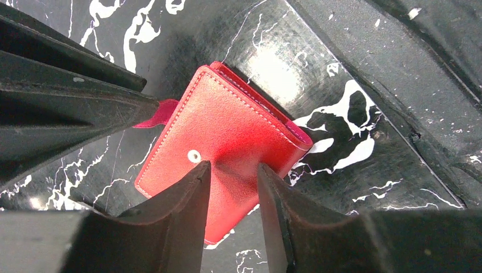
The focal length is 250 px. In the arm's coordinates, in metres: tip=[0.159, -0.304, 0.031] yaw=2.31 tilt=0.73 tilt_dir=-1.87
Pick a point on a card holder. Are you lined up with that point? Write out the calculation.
Card holder: at (228, 129)
Where the gripper would land if lowered straight down: (232, 168)
Offset right in the picture ~ -0.002 m
Offset up in the picture ~ 0.025 m
Picture right, in the arm's axes = (cos(yaw), sin(yaw)) = (cos(2.31), sin(2.31)) = (-0.674, 0.739)
Picture up, in the arm's axes = (-sin(yaw), cos(yaw)) = (-0.739, -0.674)
Move = offset right * picture right + offset up * picture up = -0.002 * (-0.674, 0.739) + 0.025 * (-0.739, -0.674) = (-0.017, -0.018) m
Goal = tip + move = (0.159, -0.304) + (-0.017, -0.018) = (0.142, -0.322) m
Distance to move = sqrt((-0.017)**2 + (-0.018)**2) = 0.025 m
Lined up (within 0.02 m)? 0.025 >= 0.02, so no
